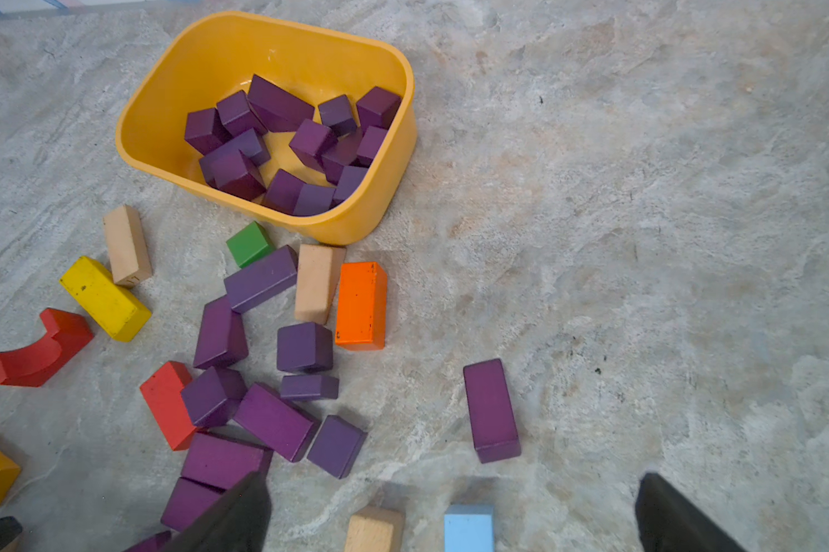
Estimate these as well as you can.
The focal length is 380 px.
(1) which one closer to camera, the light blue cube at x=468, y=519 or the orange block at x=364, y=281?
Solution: The light blue cube.
